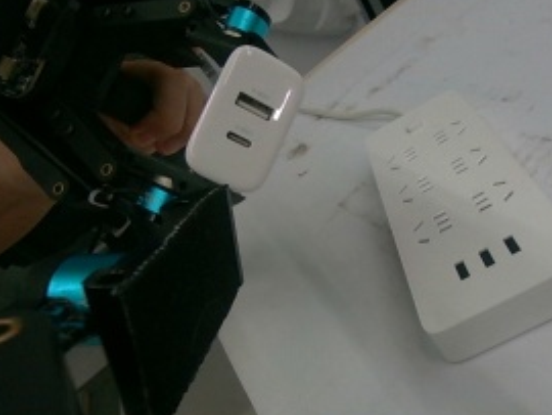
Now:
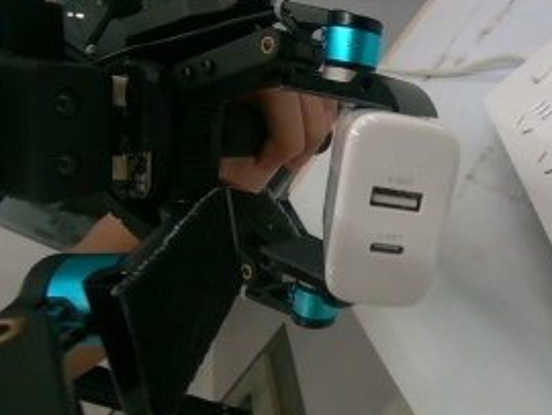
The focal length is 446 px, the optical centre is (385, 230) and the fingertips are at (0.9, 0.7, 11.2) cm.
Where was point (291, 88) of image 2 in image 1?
[192, 42]
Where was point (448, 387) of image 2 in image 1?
[291, 383]
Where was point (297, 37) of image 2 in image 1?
[209, 14]
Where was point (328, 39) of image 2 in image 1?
[231, 13]
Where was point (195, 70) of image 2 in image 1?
[114, 11]
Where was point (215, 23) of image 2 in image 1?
out of view
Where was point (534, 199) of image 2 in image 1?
[392, 222]
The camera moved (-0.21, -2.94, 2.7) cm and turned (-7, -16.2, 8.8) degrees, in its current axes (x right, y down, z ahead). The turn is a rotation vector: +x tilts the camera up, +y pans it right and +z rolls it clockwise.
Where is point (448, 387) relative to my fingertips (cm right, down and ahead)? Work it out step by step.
In image 1: (291, 383)
Lens distortion: small
Without the rotation = (291, 383) rotated by (7, 16.2, -8.8) degrees = (438, 325)
Parallax in y = 325 - 387 = -62 px
Pixels from centre = 325 - 230 = 95 px
Depth = (focal length · move down - pixels from centre · move ahead) / parallax = (446 · (-2.94) - 95 · 2.7) / (-62) = (-1311.24 - 256.5) / (-62) = -1567.74 / (-62) = 25.3 cm
Right of the camera = (x - centre x) · depth / focal length = (448 - 385) · 25.3 / 446 = 3.6 cm
Down from the camera = (y - centre y) · depth / focal length = (387 - 230) · 25.3 / 446 = 8.9 cm
Offset = (right, down, depth) - fingertips = (3.6, 8.9, 25.3) - (0.9, 0.7, 11.2) = (2.7, 8.2, 14.1) cm
Would the fingertips close on that exact spot? no
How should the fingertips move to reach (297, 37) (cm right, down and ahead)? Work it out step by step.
In image 1: (209, 14)
Lens distortion: small
Without the rotation = (209, 14) rotated by (7, 16.2, -8.8) degrees = (303, -17)
Parallax in y = -17 - 37 = -54 px
Pixels from centre = -17 - 230 = -247 px
Depth = (focal length · move down - pixels from centre · move ahead) / parallax = (446 · (-2.94) - (-247) · 2.7) / (-54) = (-1311.24 - (-666.9)) / (-54) = -644.34 / (-54) = 11.9 cm
Right of the camera = (x - centre x) · depth / focal length = (297 - 385) · 11.9 / 446 = -2.3 cm
Down from the camera = (y - centre y) · depth / focal length = (37 - 230) · 11.9 / 446 = -5.1 cm
Offset = (right, down, depth) - fingertips = (-2.3, -5.1, 11.9) - (0.9, 0.7, 11.2) = (-3.2, -5.8, 0.7) cm
Would the fingertips close on that exact spot? no
